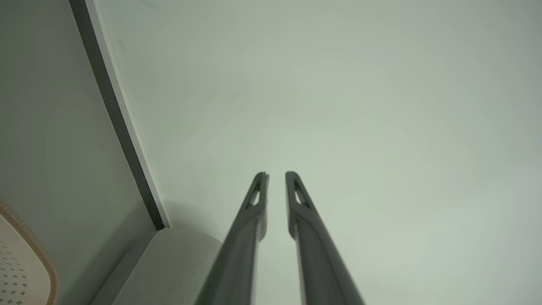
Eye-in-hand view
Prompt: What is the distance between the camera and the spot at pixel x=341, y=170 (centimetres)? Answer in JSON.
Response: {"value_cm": 64.3}

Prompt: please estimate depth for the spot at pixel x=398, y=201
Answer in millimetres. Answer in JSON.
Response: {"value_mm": 693}

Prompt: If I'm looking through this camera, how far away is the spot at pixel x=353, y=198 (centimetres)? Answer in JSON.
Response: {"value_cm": 69.7}

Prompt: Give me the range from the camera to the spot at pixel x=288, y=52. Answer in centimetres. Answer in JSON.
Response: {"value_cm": 48.0}

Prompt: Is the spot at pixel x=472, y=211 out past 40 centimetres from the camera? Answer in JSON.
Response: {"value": true}

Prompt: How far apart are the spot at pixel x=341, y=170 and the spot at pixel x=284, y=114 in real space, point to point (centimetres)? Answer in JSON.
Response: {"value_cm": 25.7}

